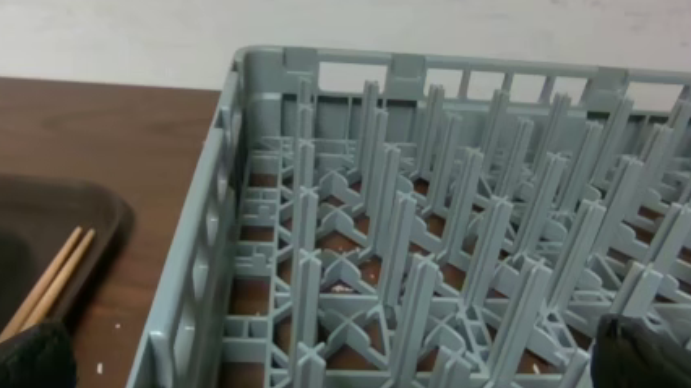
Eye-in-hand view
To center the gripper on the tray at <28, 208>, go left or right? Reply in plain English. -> The tray at <28, 208> lies to the gripper's left.
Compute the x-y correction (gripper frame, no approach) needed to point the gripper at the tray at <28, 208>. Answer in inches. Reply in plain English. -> To line the gripper up with the tray at <28, 208> in its own frame, it should move 8.7 in to the left and 4.6 in down.
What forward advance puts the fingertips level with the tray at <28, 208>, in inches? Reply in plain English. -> Projected onto the approach axis, the distance from the fingertips to the tray at <28, 208> comes to 10.6 in.
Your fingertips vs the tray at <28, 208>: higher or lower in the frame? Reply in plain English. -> The fingertips are lower in the frame.
